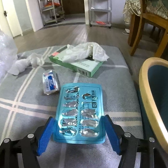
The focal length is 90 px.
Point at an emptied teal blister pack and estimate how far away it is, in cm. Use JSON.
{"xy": [79, 112], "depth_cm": 12.3}
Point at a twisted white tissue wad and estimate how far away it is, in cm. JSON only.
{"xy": [23, 65], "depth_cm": 21.1}
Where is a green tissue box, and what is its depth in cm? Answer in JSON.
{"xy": [79, 67], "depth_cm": 18.4}
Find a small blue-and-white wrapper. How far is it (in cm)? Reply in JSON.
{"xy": [50, 83], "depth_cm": 16.8}
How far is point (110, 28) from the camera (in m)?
1.070
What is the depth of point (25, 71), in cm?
22.4
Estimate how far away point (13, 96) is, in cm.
17.7
